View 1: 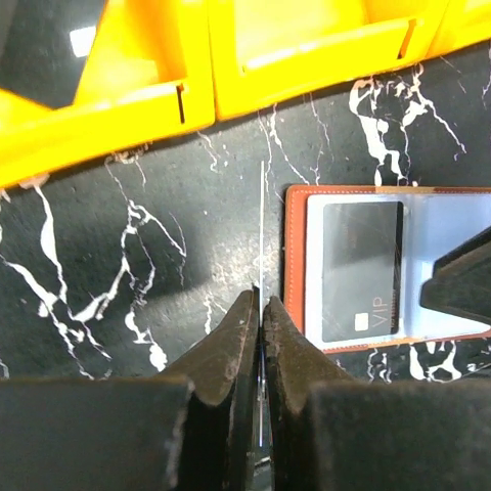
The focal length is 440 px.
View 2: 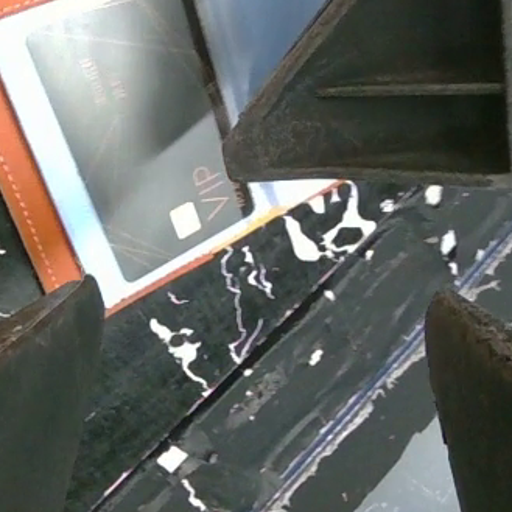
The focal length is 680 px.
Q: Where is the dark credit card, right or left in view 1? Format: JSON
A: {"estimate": "right"}
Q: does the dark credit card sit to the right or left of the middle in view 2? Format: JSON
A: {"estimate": "left"}
